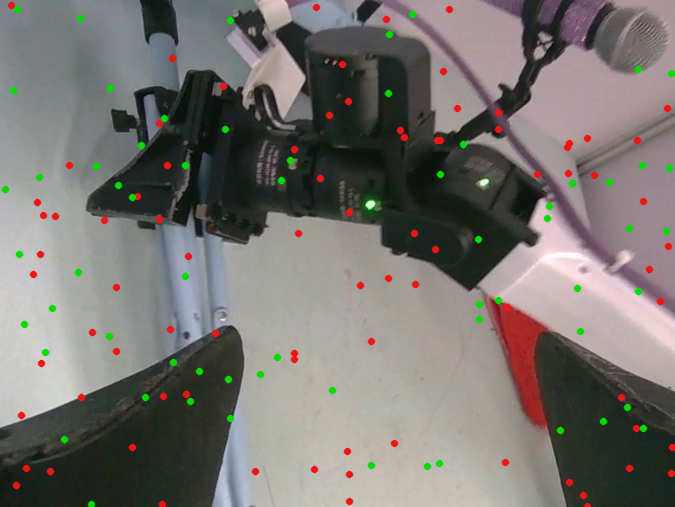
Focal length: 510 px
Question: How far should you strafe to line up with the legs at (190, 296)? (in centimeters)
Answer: I need to move sideways to line up with the legs at (190, 296), and the move is 13.0 centimetres to the left.

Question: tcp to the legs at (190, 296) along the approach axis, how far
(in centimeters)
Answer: The forward offset of the legs at (190, 296) from the gripper's fingertips along the gripper's axis is 12.4 centimetres.

